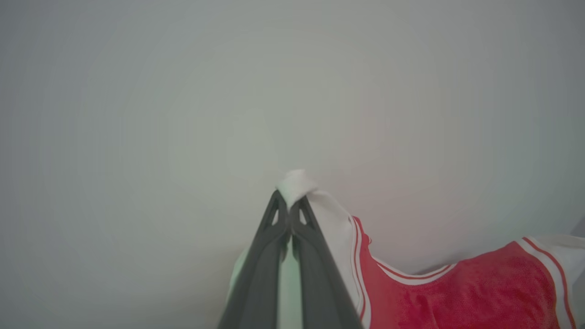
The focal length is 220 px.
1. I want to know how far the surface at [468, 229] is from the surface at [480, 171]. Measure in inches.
3.4
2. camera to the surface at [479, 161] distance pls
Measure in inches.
12.6
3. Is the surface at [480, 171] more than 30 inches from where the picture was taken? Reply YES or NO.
NO
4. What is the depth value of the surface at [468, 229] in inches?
12.7
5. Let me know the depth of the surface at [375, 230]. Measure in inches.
12.6
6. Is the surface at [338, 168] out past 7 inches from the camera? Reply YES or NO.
YES
